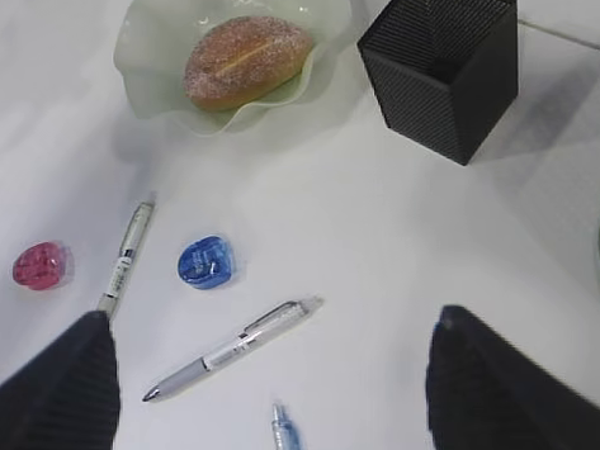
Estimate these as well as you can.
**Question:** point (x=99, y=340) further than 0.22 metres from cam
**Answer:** No.

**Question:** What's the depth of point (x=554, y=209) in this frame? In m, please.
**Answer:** 0.434 metres.

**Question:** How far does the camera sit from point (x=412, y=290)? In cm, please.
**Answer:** 44.2 centimetres.

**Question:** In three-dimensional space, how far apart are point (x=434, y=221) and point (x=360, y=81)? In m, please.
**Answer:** 0.144 metres.

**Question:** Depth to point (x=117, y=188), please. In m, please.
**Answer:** 0.566 metres.

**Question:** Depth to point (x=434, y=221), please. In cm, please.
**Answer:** 45.7 centimetres.

